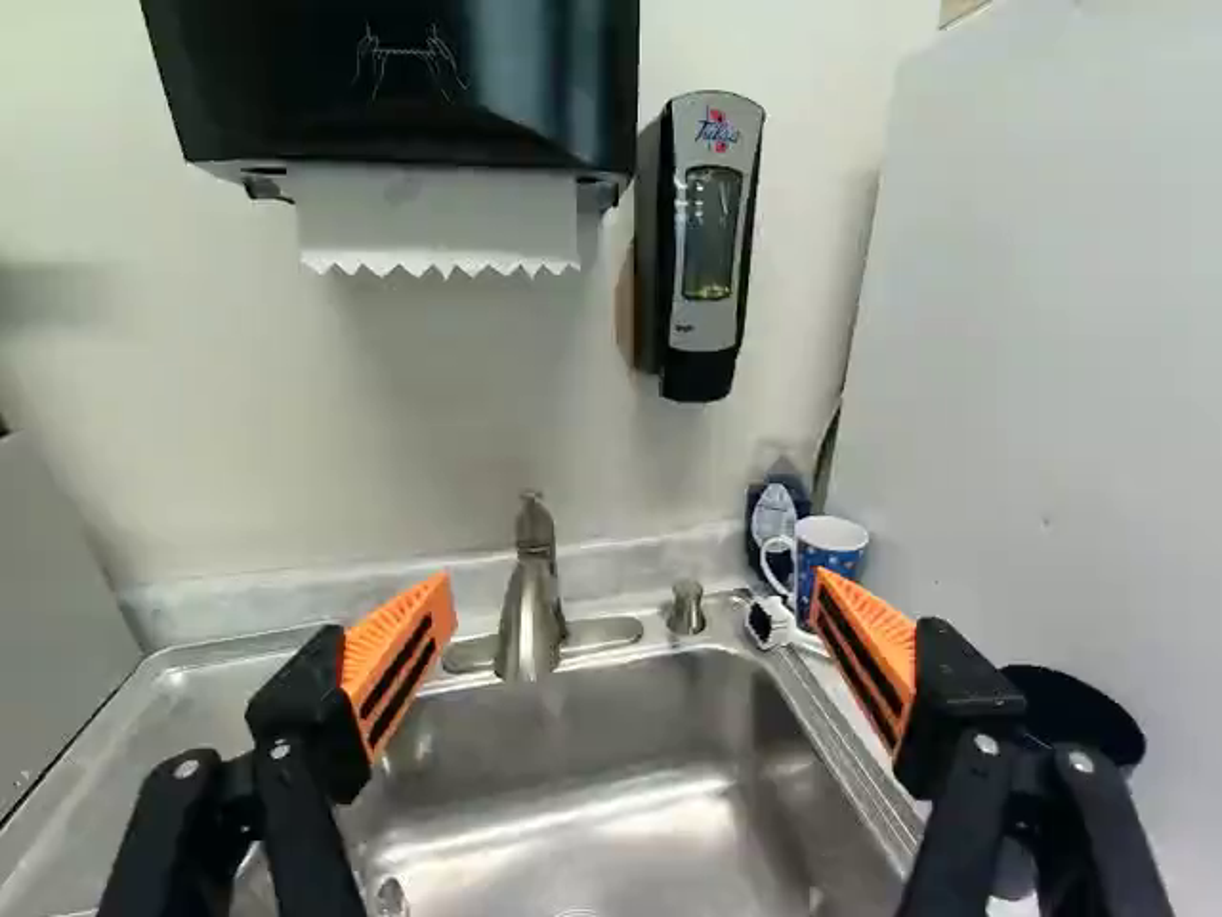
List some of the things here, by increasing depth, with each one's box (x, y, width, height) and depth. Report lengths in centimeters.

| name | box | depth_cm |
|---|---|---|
| black paper towel dispenser | [141, 0, 499, 203] | 26.4 |
| white paper towel | [284, 166, 295, 111] | 32.4 |
| metal faucet | [493, 491, 76, 191] | 35.5 |
| blue mug | [760, 516, 109, 113] | 57.0 |
| stainless steel sink | [340, 596, 575, 321] | 61.9 |
| dish soap bottle | [745, 445, 66, 136] | 63.3 |

